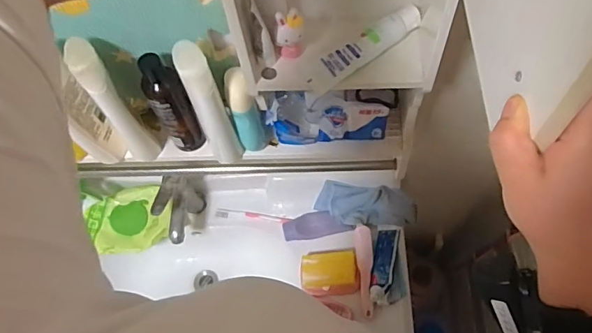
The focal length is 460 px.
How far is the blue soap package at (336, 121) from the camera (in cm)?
72.3
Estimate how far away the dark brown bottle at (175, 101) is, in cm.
67.3
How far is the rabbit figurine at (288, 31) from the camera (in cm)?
56.5
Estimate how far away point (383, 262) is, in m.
0.942
